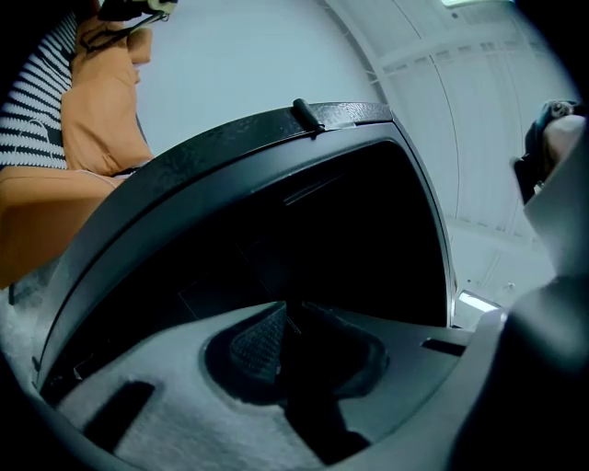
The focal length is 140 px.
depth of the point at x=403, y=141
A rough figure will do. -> 0.08 meters.
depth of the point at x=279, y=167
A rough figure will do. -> 0.05 meters.
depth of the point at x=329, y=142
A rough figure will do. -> 0.06 meters.
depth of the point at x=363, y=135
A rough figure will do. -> 0.06 meters.
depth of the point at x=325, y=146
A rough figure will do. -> 0.06 meters.
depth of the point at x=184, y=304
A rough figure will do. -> 0.25 meters.
